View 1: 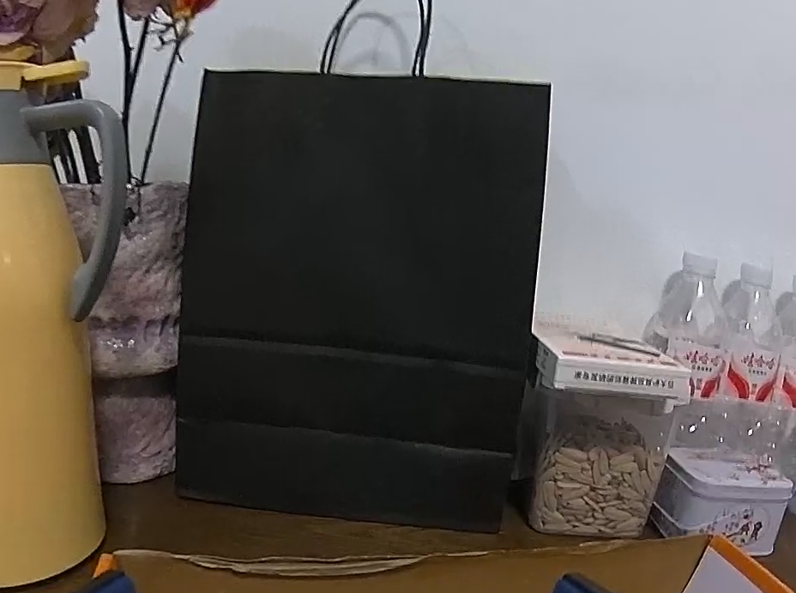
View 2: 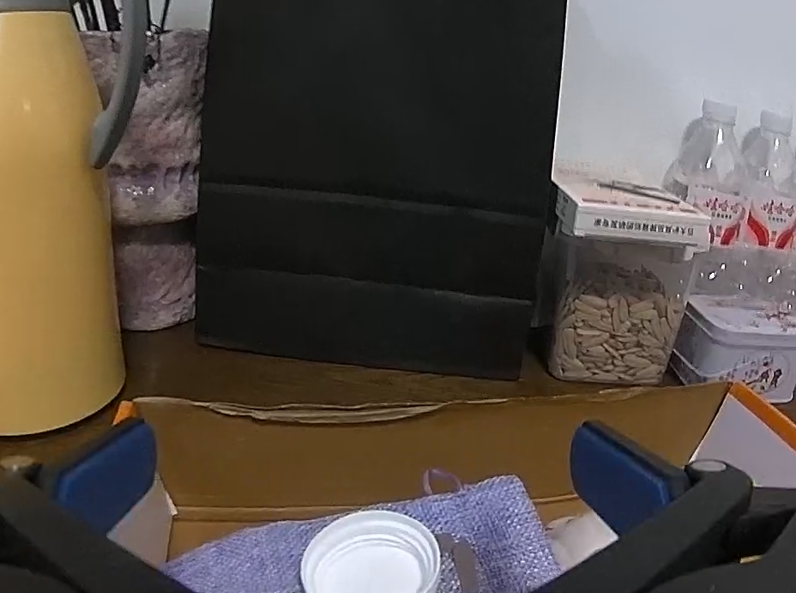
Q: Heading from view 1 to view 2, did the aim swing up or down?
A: down
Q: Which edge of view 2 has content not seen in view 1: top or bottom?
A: bottom
